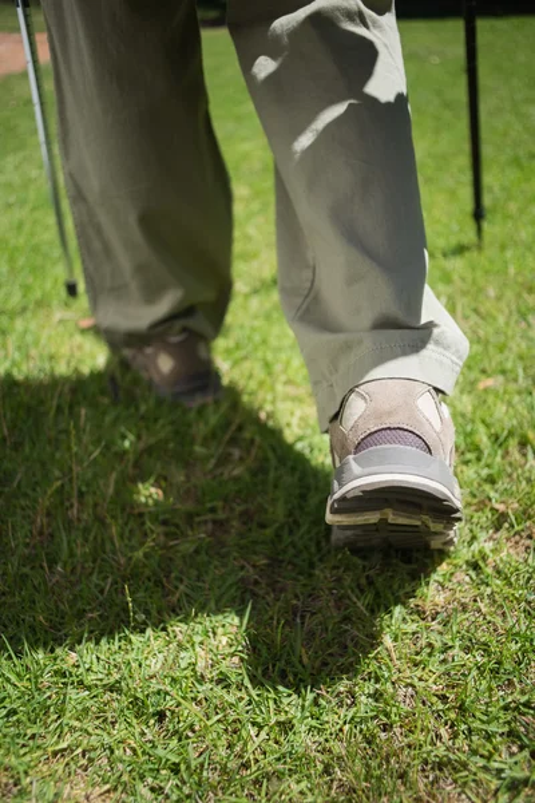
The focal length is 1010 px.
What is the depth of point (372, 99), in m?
0.728
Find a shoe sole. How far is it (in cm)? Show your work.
Position in the image: (393, 501)
Edge pixels: (328, 499), (460, 502)
Apparent span = sqrt((460 - 328)^2 + (502 - 499)^2) = 132 px
Physical span ≈ 9.0 cm
Distance = focal length * physical span / apparent span = 1010 * 9.0 / 132 = 68.9 cm
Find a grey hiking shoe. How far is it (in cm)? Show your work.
Position in the image: (393, 469)
Edge pixels: (391, 379), (397, 546)
Apparent span = sqrt((397 - 391)^2 + (546 - 379)^2) = 167 px
Physical span ≈ 11.7 cm
Distance = focal length * physical span / apparent span = 1010 * 11.7 / 167 = 70.8 cm
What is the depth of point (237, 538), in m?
0.822
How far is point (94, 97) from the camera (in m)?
0.833
